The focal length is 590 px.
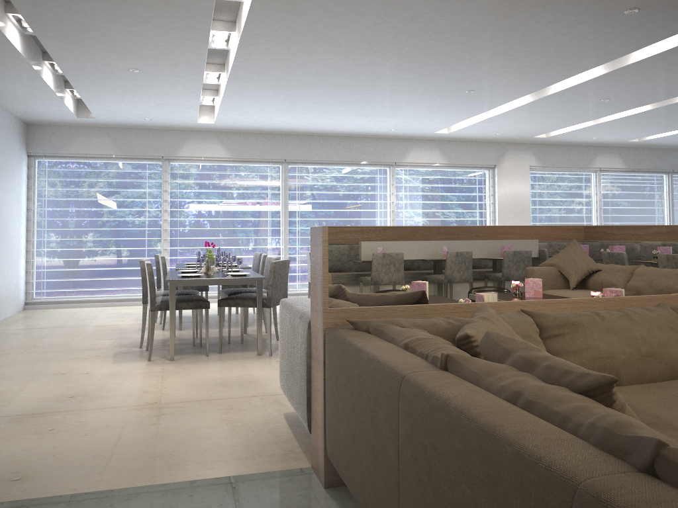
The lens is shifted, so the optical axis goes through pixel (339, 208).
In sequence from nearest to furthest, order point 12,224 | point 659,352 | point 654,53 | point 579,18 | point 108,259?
point 659,352
point 579,18
point 654,53
point 12,224
point 108,259

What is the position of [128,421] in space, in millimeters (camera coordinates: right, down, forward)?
(-1107, 1123, 3083)

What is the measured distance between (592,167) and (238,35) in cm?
767

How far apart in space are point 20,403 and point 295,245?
5711 mm

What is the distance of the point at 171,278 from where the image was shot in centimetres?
462

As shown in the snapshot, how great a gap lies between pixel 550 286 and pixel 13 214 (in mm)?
6894

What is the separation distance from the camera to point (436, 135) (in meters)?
9.13

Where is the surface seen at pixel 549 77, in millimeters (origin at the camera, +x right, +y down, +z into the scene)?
(2063, -1282, 5725)

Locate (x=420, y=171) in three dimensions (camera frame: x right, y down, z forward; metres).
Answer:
(1.33, -0.60, 9.58)

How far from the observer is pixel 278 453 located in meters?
2.61

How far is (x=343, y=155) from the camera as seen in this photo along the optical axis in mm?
9072

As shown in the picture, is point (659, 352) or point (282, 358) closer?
point (659, 352)

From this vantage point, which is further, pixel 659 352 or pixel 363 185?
pixel 363 185

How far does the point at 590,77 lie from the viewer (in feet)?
19.1

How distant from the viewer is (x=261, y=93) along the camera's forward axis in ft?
20.7

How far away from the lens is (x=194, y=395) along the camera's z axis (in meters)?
3.56

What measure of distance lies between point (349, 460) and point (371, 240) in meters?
0.83

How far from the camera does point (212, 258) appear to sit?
17.1ft

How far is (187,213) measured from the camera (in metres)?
8.58

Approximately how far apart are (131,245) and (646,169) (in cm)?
891

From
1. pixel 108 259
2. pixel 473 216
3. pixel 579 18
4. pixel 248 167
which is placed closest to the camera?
pixel 579 18

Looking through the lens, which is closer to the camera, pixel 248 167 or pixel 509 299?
pixel 509 299

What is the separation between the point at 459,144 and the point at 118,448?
7.83m
